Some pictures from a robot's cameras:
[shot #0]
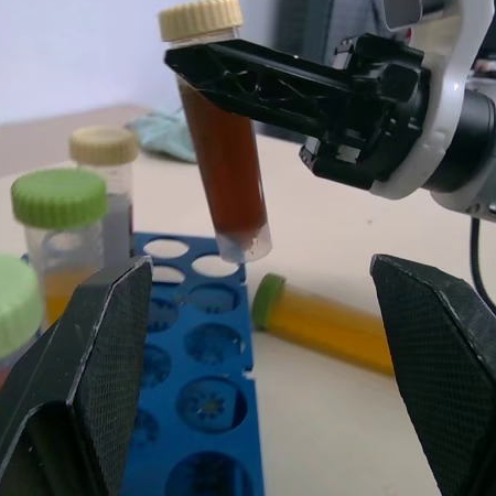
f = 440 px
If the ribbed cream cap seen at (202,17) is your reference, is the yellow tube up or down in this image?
Down

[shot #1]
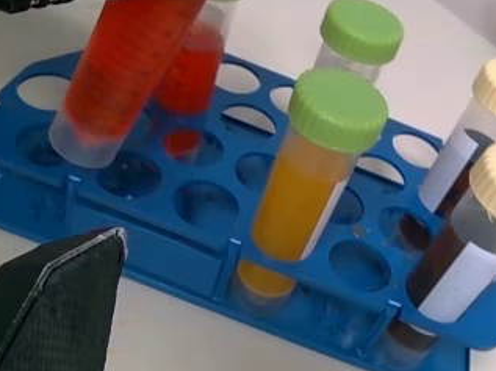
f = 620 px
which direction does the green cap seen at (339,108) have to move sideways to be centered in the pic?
Left

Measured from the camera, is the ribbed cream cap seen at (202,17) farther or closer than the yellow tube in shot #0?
Closer

